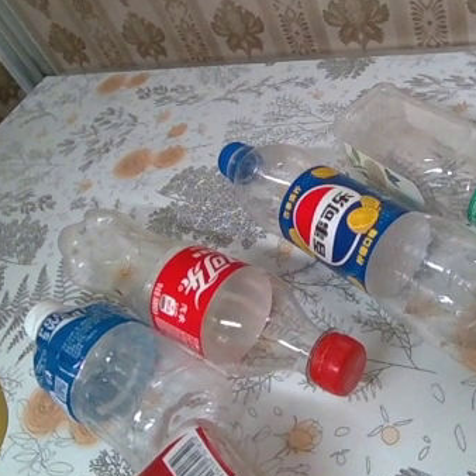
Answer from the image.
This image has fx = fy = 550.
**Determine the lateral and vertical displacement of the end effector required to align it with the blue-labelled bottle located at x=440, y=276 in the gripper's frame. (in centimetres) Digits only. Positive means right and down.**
[8.6, 9.1]

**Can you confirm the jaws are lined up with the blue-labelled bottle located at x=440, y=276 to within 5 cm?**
No

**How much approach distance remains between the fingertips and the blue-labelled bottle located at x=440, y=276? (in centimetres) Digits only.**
16.1

